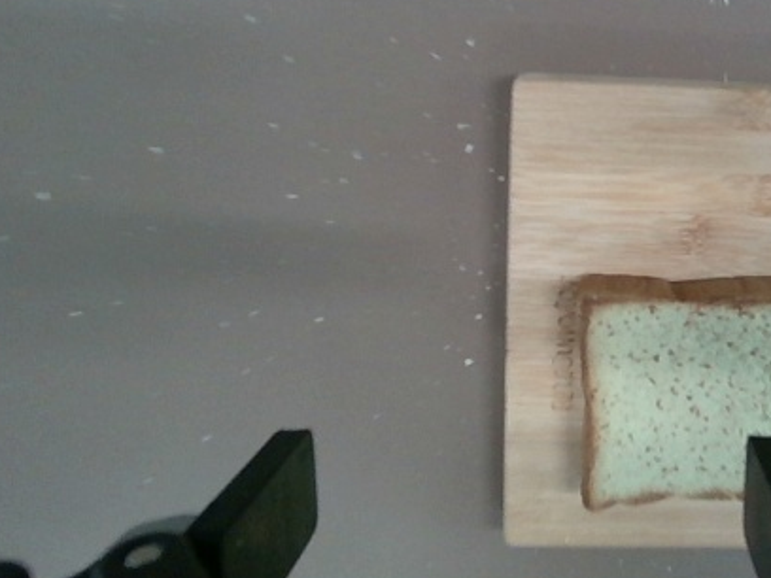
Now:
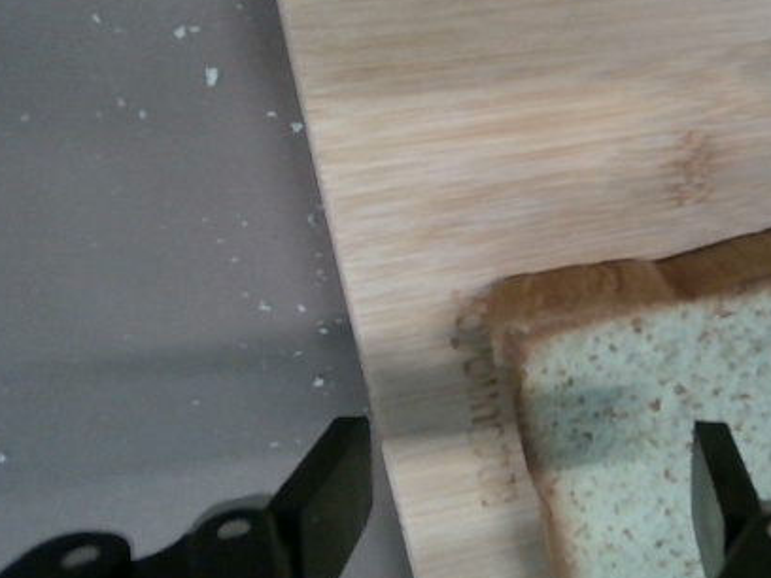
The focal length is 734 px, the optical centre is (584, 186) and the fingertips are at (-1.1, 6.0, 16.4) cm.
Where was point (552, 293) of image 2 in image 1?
[611, 284]
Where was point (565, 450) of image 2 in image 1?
[604, 372]
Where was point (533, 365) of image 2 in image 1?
[594, 318]
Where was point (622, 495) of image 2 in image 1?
[631, 410]
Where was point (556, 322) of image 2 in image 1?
[610, 297]
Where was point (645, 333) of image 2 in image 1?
[655, 314]
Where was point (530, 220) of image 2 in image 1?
[607, 245]
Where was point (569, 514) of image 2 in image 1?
[600, 414]
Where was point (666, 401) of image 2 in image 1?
[662, 357]
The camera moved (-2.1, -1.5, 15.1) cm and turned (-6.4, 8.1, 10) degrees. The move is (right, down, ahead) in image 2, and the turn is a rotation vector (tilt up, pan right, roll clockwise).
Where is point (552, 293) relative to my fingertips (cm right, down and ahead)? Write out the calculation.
Match in image 1: (611, 284)
Lens distortion: small
Corrected for the turn = (611, 284) rotated by (6.4, -8.1, -10) degrees = (517, 205)
Shift in y = 205 - 293 = -88 px
Pixels from centre = 205 - 186 = 19 px
Depth = (focal length * move down - pixels from centre * move ahead) / shift = (734 * (-1.5) - 19 * 15.1) / (-88) = (-1101 - 286.9) / (-88) = -1387.9 / (-88) = 15.8 cm
Right of the camera = (x - centre x) * depth / focal length = (552 - 584) * 15.8 / 734 = -0.7 cm
Down from the camera = (y - centre y) * depth / focal length = (293 - 186) * 15.8 / 734 = 2.3 cm
From the fingertips = (right, down, depth) - fingertips = (-0.7, 2.3, 15.8) - (-1.1, 6.0, 16.4) = (0.4, -3.7, -0.6) cm
Between the fingers? no
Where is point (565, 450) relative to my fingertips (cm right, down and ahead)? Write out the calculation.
Match in image 1: (604, 372)
Lens distortion: small
Corrected for the turn = (604, 372) rotated by (6.4, -8.1, -10) degrees = (525, 290)
Shift in y = 290 - 450 = -160 px
Pixels from centre = 290 - 186 = 104 px
Depth = (focal length * move down - pixels from centre * move ahead) / shift = (734 * (-1.5) - 104 * 15.1) / (-160) = (-1101 - 1570.4) / (-160) = -2671.4 / (-160) = 16.7 cm
Right of the camera = (x - centre x) * depth / focal length = (565 - 584) * 16.7 / 734 = -0.4 cm
Down from the camera = (y - centre y) * depth / focal length = (450 - 186) * 16.7 / 734 = 6.0 cm
From the fingertips = (right, down, depth) - fingertips = (-0.4, 6.0, 16.7) - (-1.1, 6.0, 16.4) = (0.7, 0.0, 0.3) cm
Between the fingers? yes
